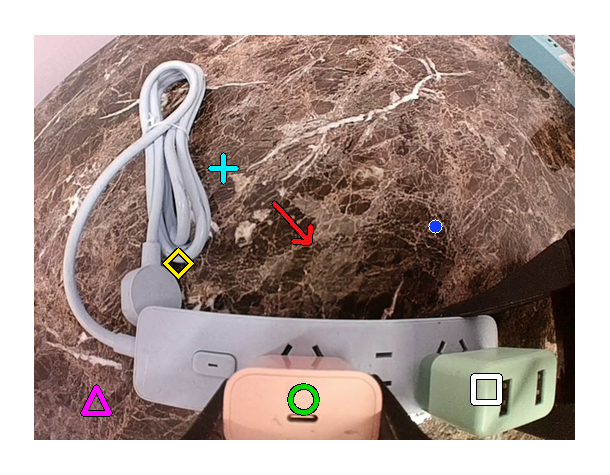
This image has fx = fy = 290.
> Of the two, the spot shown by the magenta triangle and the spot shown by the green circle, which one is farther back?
The spot shown by the magenta triangle.
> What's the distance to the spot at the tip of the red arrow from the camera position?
About 6.7 in.
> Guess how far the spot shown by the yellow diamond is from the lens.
About 6.8 in.
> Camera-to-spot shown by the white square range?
About 2.6 in.
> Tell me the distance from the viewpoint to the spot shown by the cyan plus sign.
About 7.5 in.
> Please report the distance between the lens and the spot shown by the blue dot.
About 6.6 in.
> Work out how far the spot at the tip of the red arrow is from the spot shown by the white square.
About 4.9 in.
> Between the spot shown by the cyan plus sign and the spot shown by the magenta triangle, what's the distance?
About 7.5 in.
